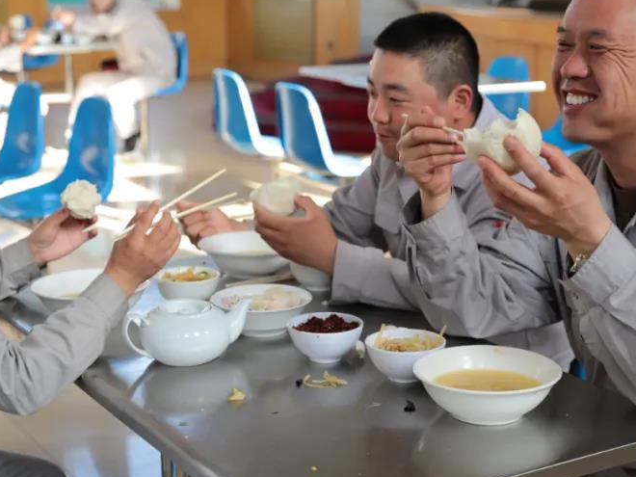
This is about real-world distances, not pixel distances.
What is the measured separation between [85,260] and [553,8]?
22.9ft

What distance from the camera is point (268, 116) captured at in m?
9.30

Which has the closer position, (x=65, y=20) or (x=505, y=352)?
(x=505, y=352)

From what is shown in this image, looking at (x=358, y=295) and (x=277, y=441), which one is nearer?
(x=277, y=441)

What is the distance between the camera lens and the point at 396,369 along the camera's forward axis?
5.77 feet

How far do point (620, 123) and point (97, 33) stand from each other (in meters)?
7.27

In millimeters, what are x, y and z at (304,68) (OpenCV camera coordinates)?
(-74, -906, 6187)

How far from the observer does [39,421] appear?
3549mm

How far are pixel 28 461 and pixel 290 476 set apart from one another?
38.3 inches

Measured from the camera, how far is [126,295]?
1888 millimetres

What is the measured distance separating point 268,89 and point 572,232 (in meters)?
8.77

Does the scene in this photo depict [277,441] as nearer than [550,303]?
Yes

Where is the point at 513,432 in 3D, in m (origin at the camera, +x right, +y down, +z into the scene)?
(0.27, 0.27, 1.58)

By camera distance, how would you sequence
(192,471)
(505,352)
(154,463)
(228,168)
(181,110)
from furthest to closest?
1. (181,110)
2. (228,168)
3. (154,463)
4. (505,352)
5. (192,471)

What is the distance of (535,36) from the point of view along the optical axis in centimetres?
799

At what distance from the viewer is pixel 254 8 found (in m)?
12.3

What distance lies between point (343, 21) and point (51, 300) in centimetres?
930

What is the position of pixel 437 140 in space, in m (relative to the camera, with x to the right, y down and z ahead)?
(0.19, -0.16, 1.86)

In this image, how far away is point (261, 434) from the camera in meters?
1.58

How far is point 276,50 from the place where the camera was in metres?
12.1

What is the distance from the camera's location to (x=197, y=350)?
1.82 metres

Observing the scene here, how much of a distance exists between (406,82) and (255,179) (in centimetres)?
488

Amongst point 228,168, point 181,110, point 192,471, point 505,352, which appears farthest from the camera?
point 181,110
